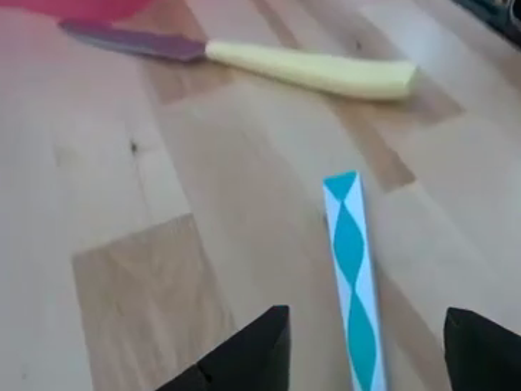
**Tell me the horizontal and vertical moves to align the end effector with the teal-and-white patterned handle at x=343, y=197. Use cm.**
0.4 cm left and 1.5 cm up

**From the tips of the fingers, how far forward along the approach axis is the teal-and-white patterned handle at x=343, y=197 (cm)?**
about 6.6 cm

**For the fingertips to meet the yellow-handled knife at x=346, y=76, what sideways, vertical and forward/back shift is required (cm)?**
0.1 cm left, 5.5 cm up and 13.3 cm forward

